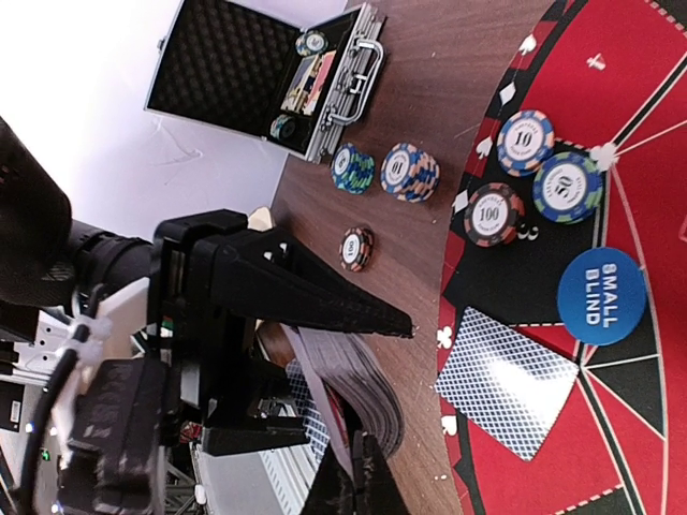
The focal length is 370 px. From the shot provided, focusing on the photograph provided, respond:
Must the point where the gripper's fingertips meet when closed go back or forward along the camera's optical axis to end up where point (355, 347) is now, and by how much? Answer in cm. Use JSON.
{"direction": "forward", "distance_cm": 3.0}

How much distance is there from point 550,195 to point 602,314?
0.07m

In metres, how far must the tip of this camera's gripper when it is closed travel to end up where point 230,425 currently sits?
0.07

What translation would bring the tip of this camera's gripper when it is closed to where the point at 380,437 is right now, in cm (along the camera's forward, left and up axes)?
(1.6, -0.9, -0.5)

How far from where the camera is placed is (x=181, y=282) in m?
0.12

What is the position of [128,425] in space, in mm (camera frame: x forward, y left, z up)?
(66, 50, -39)

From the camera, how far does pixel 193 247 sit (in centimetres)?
11.7

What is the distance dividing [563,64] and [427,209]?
0.15 meters

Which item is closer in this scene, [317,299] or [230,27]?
[317,299]

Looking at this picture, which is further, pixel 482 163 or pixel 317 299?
pixel 482 163

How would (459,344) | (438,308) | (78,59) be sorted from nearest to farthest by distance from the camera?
1. (459,344)
2. (438,308)
3. (78,59)

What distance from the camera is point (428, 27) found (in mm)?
305

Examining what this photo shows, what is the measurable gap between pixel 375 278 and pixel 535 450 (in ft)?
0.64

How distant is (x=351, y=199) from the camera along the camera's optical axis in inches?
14.65

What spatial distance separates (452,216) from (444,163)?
0.150 feet

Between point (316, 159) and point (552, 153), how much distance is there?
0.28 m

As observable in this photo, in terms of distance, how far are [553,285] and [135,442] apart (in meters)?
0.20

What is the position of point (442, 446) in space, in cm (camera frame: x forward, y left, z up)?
(21.9, -6.4, -13.1)

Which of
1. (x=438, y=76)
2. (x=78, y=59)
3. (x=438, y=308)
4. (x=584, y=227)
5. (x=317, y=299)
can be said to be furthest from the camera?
(x=78, y=59)

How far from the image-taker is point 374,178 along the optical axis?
0.34 metres

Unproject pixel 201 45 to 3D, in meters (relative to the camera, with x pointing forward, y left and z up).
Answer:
(0.460, 0.224, 0.317)

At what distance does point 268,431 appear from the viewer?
0.14m

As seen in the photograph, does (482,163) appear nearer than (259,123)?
Yes

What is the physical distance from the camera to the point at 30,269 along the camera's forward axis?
0.366 ft

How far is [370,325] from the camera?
0.13 metres

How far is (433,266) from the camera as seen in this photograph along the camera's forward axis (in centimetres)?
26.0

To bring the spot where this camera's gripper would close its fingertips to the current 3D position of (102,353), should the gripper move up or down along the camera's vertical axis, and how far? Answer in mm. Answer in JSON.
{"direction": "up", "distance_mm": 26}
